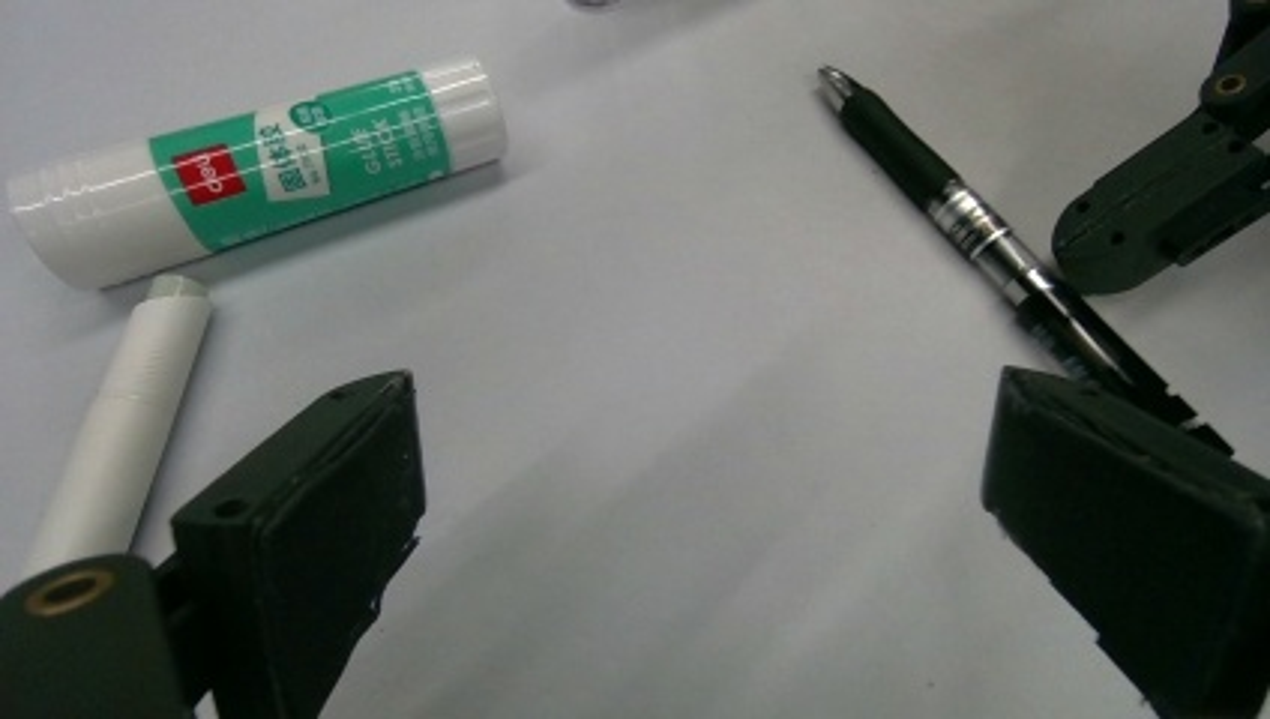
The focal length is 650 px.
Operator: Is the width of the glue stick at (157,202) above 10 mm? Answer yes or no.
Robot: yes
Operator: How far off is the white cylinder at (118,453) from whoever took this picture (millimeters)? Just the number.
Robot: 120
